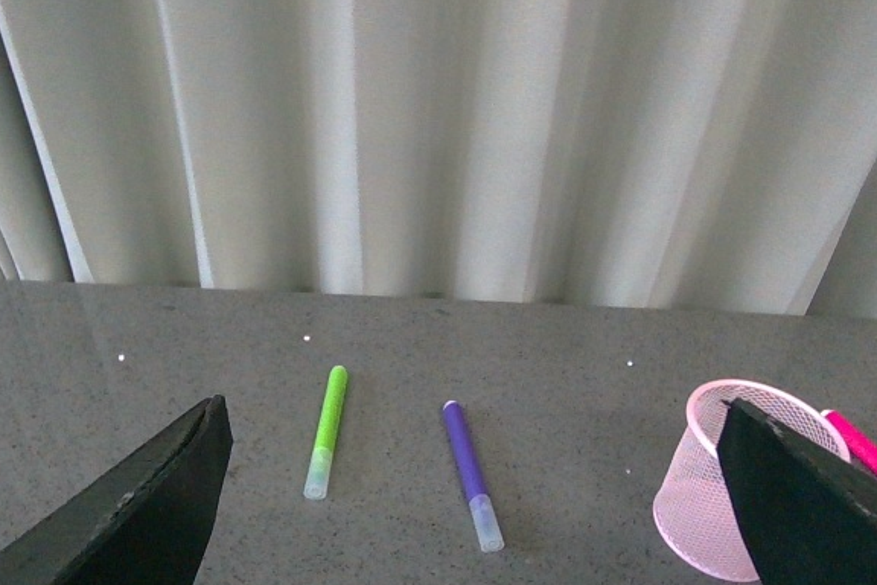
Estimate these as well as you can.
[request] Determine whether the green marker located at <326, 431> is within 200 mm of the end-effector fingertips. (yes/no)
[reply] No.
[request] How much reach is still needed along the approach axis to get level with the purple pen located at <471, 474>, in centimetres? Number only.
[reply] 23.8
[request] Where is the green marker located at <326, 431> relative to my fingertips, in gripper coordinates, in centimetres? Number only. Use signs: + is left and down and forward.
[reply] 7.5, 25.7, 27.7
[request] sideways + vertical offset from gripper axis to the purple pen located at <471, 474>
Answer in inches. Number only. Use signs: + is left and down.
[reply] -1.3, 10.3
